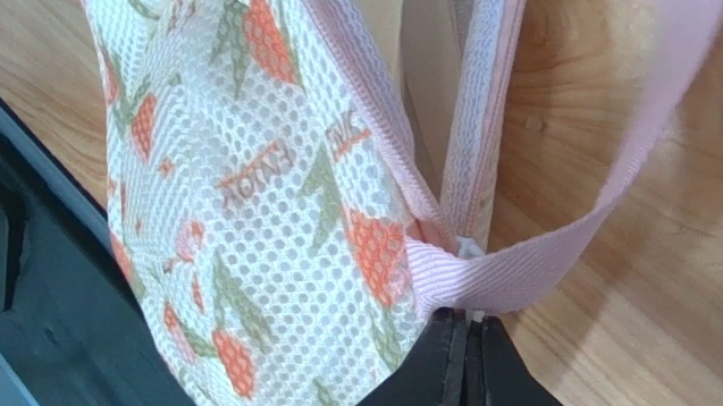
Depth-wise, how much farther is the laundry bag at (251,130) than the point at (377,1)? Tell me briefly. The laundry bag at (251,130) is 1.1 inches farther back.
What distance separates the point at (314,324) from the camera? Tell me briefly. Its depth is about 6.9 inches.
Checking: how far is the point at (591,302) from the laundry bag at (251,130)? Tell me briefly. It's about 3.6 inches.
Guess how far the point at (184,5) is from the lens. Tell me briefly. I'd say 8.1 inches.
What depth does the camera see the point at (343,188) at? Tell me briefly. Around 6.3 inches.
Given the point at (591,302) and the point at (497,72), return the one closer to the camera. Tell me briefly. The point at (497,72) is the nearer one.
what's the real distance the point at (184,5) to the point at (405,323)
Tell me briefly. Just about 4.3 inches.
